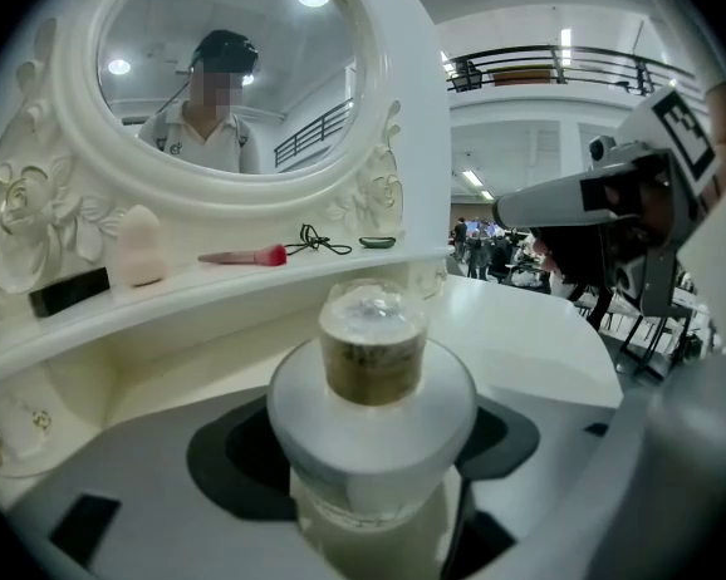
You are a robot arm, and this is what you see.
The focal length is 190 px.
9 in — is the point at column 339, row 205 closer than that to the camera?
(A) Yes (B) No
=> (B)
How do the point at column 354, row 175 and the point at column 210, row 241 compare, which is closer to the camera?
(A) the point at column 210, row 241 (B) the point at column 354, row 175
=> (A)
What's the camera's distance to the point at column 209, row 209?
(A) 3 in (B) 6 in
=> (B)
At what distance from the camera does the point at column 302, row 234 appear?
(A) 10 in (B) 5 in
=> (A)
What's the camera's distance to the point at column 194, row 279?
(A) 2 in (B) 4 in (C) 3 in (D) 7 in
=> (B)
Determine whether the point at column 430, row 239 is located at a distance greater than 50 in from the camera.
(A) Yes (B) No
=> (B)
